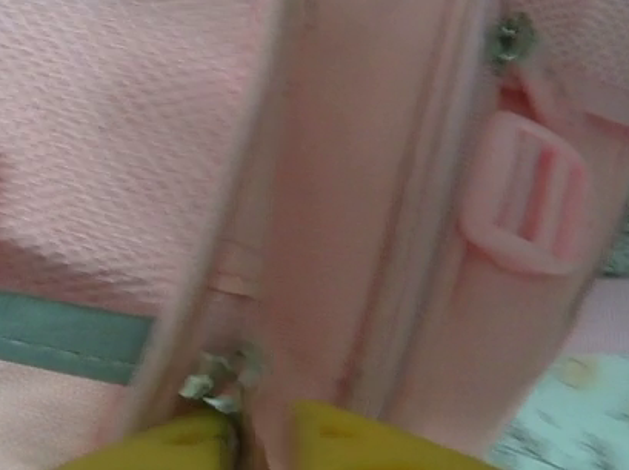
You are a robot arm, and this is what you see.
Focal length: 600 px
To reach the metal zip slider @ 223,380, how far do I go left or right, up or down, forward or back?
0.5 centimeters left, 1.3 centimeters up, 0.3 centimeters back
